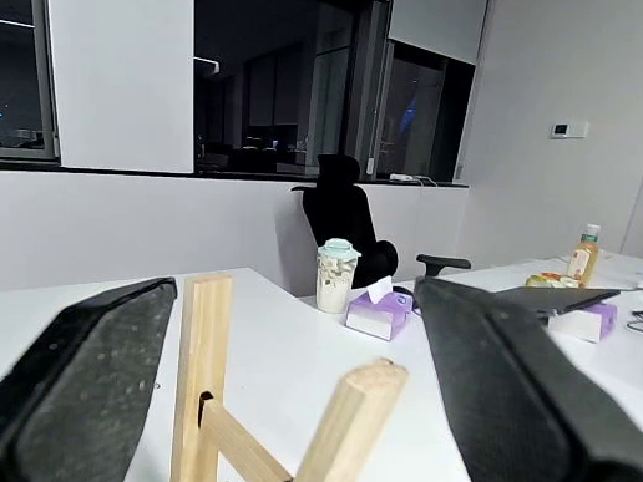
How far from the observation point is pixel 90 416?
6.1cm

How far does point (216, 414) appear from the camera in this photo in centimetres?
21.9

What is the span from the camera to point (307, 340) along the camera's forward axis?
68.7cm

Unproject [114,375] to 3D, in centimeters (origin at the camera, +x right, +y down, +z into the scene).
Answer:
(-3.9, 2.5, 6.8)

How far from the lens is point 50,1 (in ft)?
3.961

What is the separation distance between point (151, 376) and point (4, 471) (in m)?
0.036

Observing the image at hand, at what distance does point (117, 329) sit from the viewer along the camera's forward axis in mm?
70

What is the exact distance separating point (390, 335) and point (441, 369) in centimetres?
65.6

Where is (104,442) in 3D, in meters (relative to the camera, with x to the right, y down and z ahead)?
(-0.039, 0.036, 0.064)

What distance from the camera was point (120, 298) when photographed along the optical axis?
0.244 feet

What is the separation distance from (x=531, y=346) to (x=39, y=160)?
5.511 ft

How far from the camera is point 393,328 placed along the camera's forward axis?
719 millimetres

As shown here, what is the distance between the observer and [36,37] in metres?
1.278

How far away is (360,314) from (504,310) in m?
0.686

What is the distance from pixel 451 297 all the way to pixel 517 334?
0.059 ft

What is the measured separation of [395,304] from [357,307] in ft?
0.249

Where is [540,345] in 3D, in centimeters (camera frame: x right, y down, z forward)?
(3.6, 1.7, 6.3)

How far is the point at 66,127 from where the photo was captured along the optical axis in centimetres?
129.5
